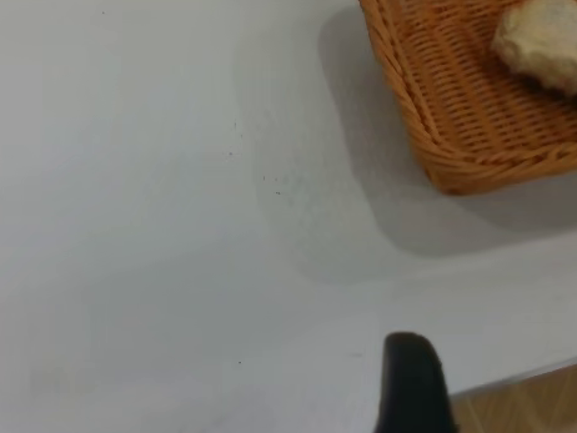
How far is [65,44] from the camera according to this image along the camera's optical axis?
1.737 feet

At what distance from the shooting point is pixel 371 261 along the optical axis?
1.511ft

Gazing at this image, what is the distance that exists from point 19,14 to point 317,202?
0.253 metres

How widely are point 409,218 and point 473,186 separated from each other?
44 millimetres

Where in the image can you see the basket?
[432, 91]

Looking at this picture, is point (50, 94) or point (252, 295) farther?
point (50, 94)

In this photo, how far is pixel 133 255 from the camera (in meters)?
0.458

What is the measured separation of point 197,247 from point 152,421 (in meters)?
0.105

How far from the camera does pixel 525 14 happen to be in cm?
47.7

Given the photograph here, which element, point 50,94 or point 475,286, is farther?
point 50,94

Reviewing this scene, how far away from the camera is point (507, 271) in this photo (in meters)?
0.462

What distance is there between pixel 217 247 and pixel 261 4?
0.196 metres

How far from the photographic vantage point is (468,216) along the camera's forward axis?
47.8cm

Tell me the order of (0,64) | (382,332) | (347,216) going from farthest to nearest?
(0,64), (347,216), (382,332)

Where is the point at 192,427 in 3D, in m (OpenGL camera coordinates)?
(-0.051, -0.113, -0.412)

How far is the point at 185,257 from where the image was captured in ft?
1.502

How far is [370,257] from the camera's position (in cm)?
46.2

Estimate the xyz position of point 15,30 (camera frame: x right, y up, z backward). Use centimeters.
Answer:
(-18.9, 12.9, -53.3)
